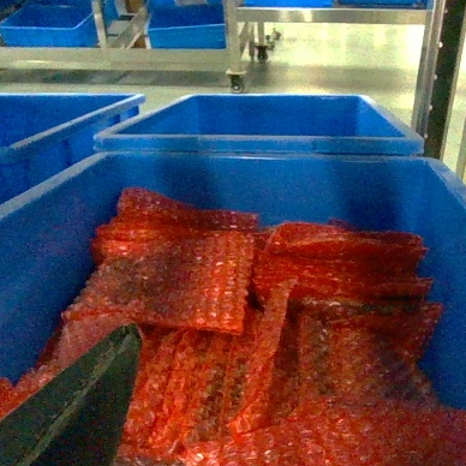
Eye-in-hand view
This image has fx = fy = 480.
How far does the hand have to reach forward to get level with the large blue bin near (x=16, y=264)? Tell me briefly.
7.9 inches ahead.

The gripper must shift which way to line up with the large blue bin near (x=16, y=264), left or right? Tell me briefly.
Left!

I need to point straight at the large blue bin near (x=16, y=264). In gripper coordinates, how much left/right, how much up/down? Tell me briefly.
Move 8.0 inches to the left and 4.7 inches down.

